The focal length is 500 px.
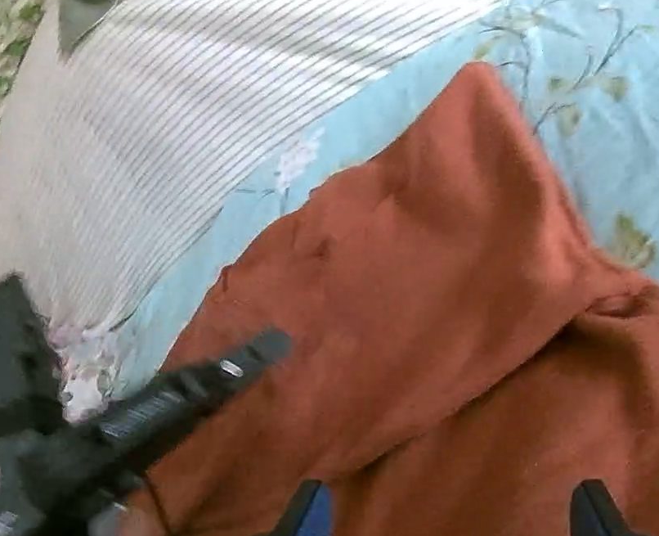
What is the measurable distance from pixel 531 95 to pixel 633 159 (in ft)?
0.322

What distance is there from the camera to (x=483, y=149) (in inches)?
10.16

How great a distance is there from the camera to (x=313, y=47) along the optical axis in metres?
0.459

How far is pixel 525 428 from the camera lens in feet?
0.494

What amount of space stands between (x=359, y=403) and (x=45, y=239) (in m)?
0.607

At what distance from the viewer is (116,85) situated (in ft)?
1.628

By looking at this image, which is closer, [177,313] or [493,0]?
[493,0]

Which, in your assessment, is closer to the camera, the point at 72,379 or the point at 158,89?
the point at 158,89

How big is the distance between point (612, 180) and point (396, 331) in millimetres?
130

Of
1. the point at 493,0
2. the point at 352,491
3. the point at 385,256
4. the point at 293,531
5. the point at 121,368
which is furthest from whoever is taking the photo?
the point at 121,368

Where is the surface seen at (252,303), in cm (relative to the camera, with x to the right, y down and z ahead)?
(-6.4, 2.7, 41.2)

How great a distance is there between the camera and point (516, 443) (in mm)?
150

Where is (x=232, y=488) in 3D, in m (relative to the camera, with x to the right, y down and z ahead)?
(-0.070, 0.142, 0.310)

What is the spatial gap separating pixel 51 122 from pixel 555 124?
55.8cm

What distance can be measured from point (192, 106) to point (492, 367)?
45.0cm

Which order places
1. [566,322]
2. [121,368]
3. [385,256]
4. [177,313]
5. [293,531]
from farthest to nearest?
[121,368]
[177,313]
[385,256]
[566,322]
[293,531]

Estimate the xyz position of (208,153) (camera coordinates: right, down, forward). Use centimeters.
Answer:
(-14.0, -13.0, 54.8)

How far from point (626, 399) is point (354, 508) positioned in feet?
0.460

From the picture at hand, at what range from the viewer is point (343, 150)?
0.444 meters

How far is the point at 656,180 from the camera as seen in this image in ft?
0.567

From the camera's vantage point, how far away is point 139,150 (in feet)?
1.809

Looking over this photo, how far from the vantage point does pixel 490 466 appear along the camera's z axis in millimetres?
155

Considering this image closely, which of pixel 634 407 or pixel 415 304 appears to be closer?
pixel 634 407
